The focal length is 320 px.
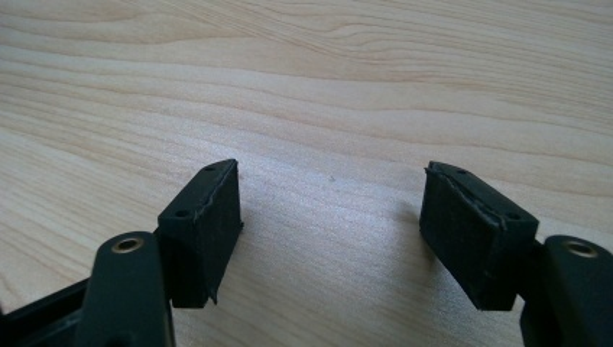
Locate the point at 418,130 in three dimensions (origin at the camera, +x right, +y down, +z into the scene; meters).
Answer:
(0.045, -0.017, 0.124)

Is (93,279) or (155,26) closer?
(93,279)

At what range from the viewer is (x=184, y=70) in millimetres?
141

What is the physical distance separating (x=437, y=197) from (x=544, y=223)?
0.054 metres

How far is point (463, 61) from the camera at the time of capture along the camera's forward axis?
0.471 ft

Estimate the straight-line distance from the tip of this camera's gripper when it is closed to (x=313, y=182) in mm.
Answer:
7

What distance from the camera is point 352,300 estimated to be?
0.094 meters

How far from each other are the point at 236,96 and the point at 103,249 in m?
0.087

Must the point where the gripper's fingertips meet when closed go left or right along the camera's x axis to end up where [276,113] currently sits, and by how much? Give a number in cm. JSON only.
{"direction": "left", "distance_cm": 2.1}

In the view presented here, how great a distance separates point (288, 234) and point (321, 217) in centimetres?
1.3

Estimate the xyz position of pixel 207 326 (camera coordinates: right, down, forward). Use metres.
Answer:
(-0.029, 0.044, 0.091)

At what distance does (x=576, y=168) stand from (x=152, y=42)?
18.7 centimetres

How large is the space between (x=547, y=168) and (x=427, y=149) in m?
0.044

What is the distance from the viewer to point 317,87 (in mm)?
135

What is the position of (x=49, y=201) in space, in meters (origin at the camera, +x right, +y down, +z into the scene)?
(-0.090, 0.010, 0.110)

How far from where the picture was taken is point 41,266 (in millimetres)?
99

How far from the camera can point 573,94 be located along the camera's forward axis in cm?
13.4

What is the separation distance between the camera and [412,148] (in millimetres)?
120

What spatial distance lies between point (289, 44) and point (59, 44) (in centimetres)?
11.0

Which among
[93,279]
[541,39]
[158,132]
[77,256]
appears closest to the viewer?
[93,279]

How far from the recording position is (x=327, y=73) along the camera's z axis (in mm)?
140

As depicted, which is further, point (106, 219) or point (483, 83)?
point (483, 83)

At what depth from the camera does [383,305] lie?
9.4 cm

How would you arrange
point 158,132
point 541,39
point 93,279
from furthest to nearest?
point 541,39 → point 158,132 → point 93,279

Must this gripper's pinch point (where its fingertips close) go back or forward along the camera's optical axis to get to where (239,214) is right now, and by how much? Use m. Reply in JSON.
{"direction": "back", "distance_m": 0.017}

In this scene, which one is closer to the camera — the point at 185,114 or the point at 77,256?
the point at 77,256

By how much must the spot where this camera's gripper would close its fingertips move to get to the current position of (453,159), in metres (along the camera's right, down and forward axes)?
(0.047, -0.012, 0.006)
